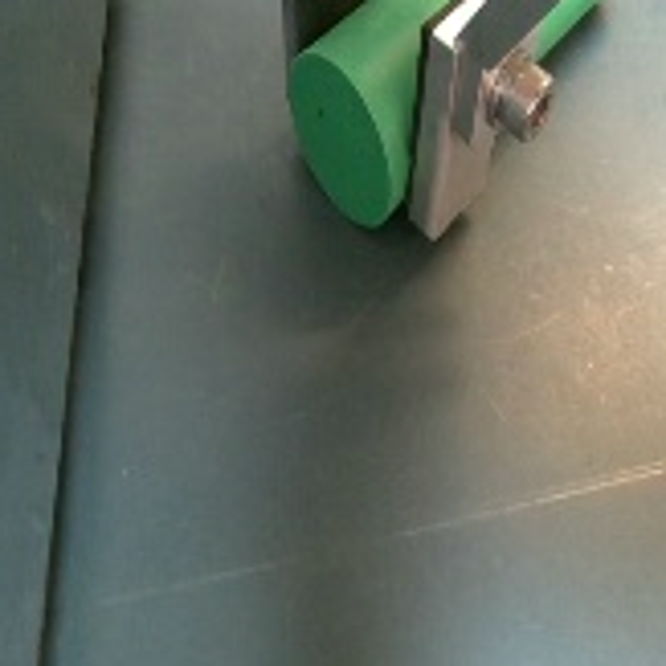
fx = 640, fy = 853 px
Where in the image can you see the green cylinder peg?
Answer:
(x=353, y=132)
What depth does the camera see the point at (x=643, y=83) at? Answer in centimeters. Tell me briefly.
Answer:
The camera is 16.7 cm from the point at (x=643, y=83).
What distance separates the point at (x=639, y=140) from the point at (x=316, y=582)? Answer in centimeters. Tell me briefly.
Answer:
It's about 11.5 cm.
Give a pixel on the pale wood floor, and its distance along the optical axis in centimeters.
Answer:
There isn't a pale wood floor in this view.
